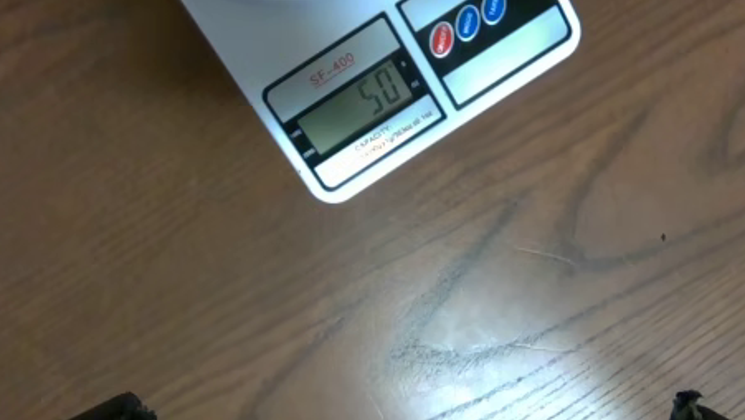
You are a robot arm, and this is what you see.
The longest measurement of the display is around 0.050 m.
